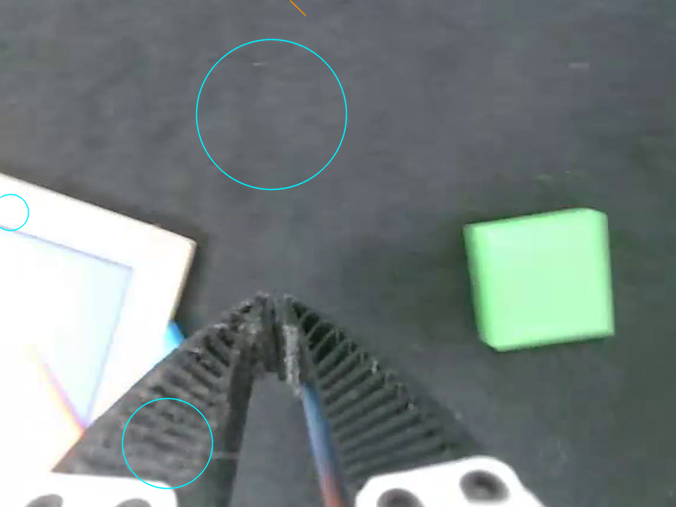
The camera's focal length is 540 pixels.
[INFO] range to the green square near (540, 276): 15.4 centimetres
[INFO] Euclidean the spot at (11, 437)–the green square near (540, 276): 15.3 centimetres
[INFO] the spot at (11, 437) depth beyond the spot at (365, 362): 4.2 centimetres
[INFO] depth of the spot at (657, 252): 16.7 centimetres
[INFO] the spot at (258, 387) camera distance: 15.8 centimetres
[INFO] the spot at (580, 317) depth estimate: 15.7 centimetres
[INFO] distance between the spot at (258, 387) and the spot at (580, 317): 9.4 centimetres
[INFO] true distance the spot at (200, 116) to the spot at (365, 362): 8.5 centimetres
